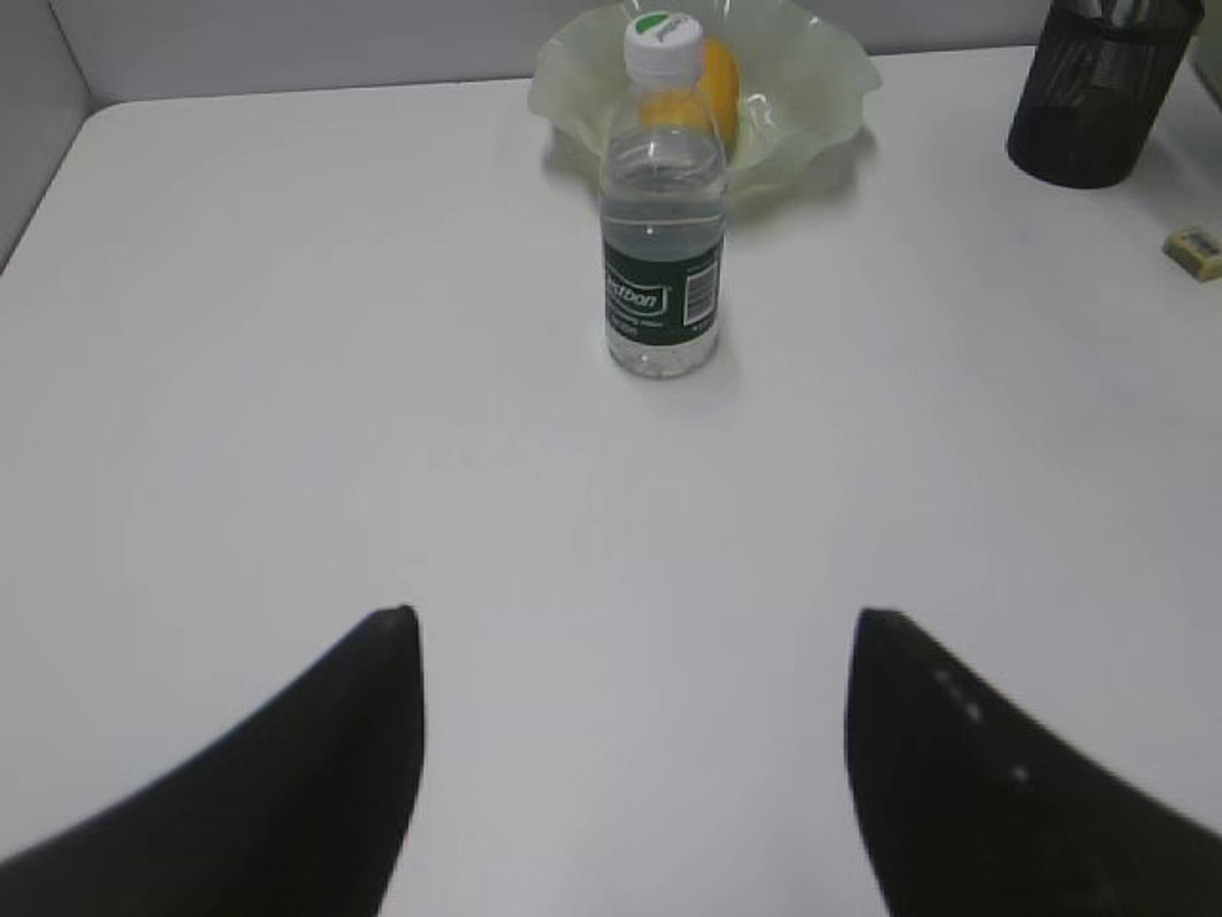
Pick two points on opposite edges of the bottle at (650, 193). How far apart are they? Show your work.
True span ~ 5.6 cm
Edges: (600, 190), (726, 198)
Span in pixels = sqrt((726 - 600)**2 + (198 - 190)**2) = 126 px
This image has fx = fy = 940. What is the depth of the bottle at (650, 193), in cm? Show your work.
Depth = focal length * true span / span in pixels = 940 * 5.6 / 126 = 41.8 cm
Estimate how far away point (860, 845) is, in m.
0.33
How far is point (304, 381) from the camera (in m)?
0.49
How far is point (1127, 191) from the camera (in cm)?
58.3
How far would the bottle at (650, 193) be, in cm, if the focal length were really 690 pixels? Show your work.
Depth = focal length * true span / span in pixels = 690 * 5.6 / 126 = 30.7 cm
